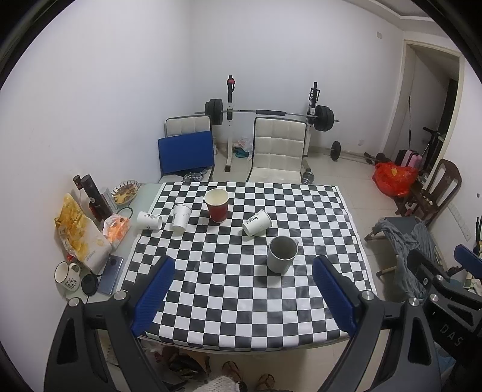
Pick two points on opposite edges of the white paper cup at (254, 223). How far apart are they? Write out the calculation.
Real span ≈ 9.7 cm
Edges: (243, 229), (269, 216)
Apparent span = √((269 − 243)² + (229 − 216)²) = 29 px
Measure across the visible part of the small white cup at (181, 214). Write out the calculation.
Real span ≈ 9.9 cm
Edges: (179, 231), (183, 204)
Apparent span = √((183 − 179)² + (231 − 204)²) = 27 px
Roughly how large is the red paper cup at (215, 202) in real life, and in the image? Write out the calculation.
Real span ≈ 11.8 cm
Edges: (214, 221), (217, 188)
Apparent span = √((217 − 214)² + (221 − 188)²) = 33 px
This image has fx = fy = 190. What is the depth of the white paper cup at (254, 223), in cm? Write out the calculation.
Distance = focal length × real span / apparent span = 190 × 9.7 / 29 = 63.6 cm
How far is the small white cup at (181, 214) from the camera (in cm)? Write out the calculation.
Distance = focal length × real span / apparent span = 190 × 9.9 / 27 = 69.7 cm
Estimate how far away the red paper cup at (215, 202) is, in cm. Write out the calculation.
Distance = focal length × real span / apparent span = 190 × 11.8 / 33 = 67.9 cm
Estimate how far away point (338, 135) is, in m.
2.371
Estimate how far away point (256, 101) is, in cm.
210.7
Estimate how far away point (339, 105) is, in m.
2.037
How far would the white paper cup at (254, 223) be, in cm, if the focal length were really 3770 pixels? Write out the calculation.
Distance = focal length × real span / apparent span = 3770 × 9.7 / 29 = 1261.0 cm
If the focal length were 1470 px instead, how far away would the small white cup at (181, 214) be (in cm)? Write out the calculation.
Distance = focal length × real span / apparent span = 1470 × 9.9 / 27 = 539.0 cm
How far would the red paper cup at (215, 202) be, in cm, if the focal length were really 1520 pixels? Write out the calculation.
Distance = focal length × real span / apparent span = 1520 × 11.8 / 33 = 543.5 cm
